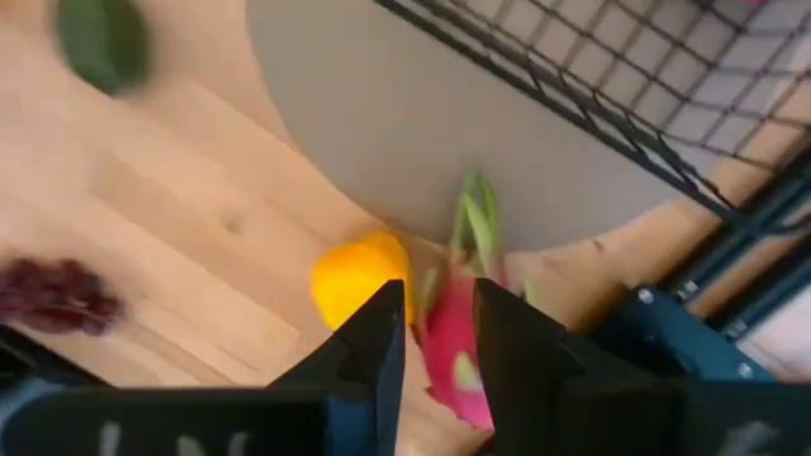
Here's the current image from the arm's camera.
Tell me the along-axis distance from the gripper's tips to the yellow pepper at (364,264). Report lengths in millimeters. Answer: ~127 mm
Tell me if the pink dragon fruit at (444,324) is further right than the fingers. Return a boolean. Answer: true
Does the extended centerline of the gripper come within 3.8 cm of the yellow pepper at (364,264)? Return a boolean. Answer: false
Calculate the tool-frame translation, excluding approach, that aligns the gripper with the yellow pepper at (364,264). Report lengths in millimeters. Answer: 34 mm left, then 51 mm down
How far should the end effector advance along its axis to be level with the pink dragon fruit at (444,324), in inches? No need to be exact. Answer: ~4 in
